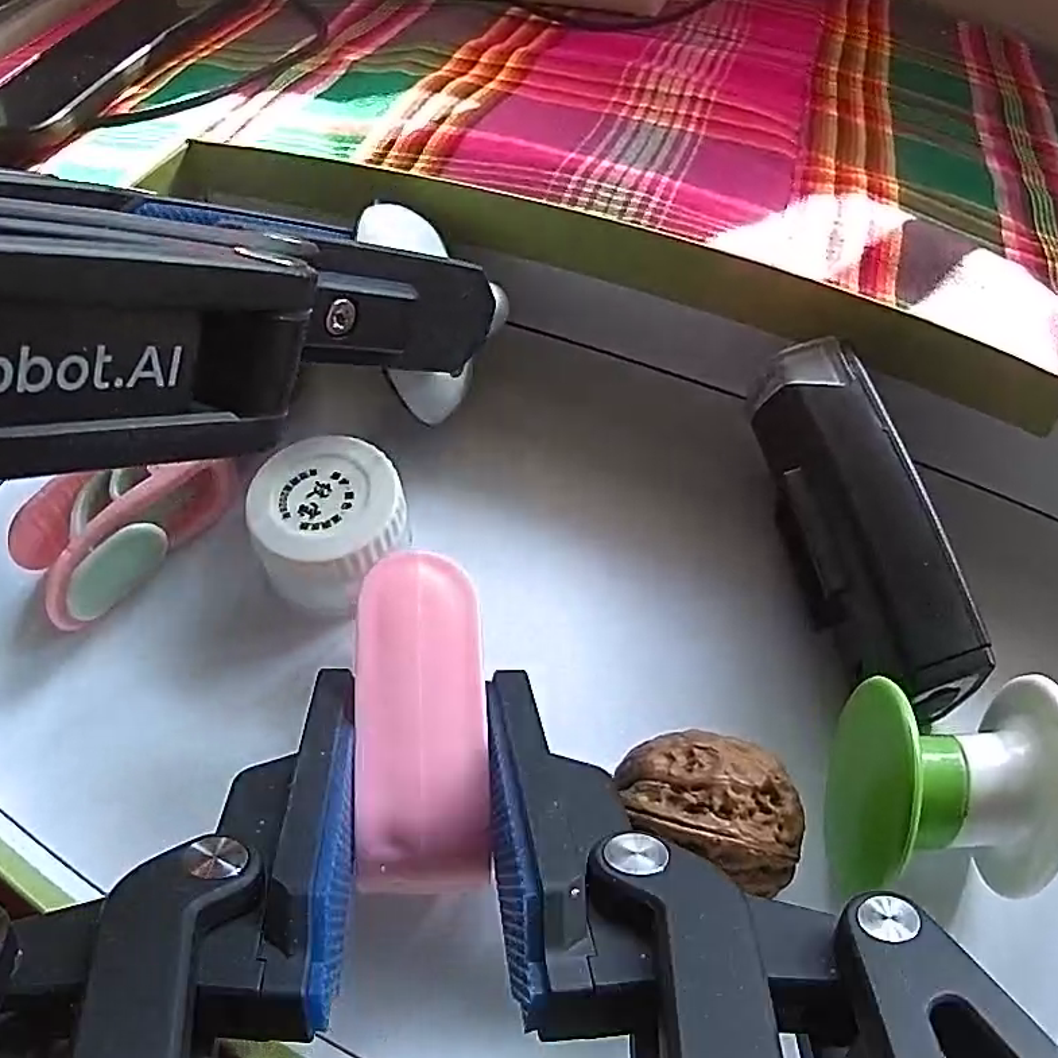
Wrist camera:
If a robot that mixes up left and right were told to grab the one on the left in this view, which of the pink clip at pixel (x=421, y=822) or the walnut would it grab?
[A] the pink clip
[B] the walnut
[B]
Looking at a transparency of this image from the side where it reads correctly, is the walnut to the left or right?
[A] left
[B] right
[B]
